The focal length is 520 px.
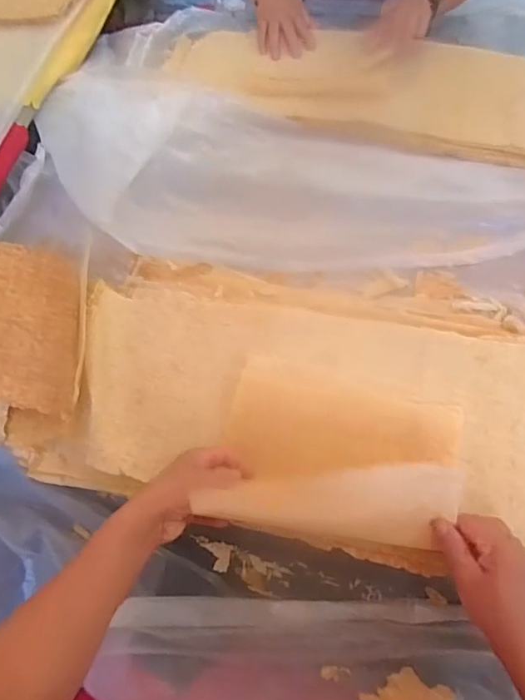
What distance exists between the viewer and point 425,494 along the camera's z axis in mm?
500

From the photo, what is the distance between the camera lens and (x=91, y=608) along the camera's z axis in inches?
16.35

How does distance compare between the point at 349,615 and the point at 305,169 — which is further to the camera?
the point at 305,169

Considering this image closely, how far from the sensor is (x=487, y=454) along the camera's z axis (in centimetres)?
59.5

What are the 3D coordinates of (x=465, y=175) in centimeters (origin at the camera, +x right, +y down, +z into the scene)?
(32.0, -27.5, 84.9)

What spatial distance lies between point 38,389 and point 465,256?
24.95 inches

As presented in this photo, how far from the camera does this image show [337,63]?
971 millimetres

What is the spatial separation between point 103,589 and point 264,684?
0.639 ft

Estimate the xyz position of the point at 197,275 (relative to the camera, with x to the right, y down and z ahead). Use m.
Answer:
(-0.098, -0.111, 0.778)

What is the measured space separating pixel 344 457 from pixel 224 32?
942 millimetres

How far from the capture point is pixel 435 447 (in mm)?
598

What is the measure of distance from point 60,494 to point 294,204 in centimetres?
56.1

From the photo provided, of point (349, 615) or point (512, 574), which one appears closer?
point (512, 574)

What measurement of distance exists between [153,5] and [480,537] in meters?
1.871

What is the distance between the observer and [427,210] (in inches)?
32.58

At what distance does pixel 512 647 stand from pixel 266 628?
22.9 centimetres

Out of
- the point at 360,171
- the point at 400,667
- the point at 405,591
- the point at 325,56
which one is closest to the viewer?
the point at 400,667

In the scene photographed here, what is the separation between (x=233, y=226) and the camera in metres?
0.831

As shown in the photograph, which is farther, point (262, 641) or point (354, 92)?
point (354, 92)

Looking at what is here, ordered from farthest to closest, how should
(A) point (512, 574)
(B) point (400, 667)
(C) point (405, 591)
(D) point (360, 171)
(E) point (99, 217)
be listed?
1. (D) point (360, 171)
2. (E) point (99, 217)
3. (C) point (405, 591)
4. (B) point (400, 667)
5. (A) point (512, 574)

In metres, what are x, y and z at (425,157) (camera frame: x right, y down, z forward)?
(0.264, -0.311, 0.871)

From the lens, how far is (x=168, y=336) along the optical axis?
69.2 centimetres

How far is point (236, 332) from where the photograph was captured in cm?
68.0
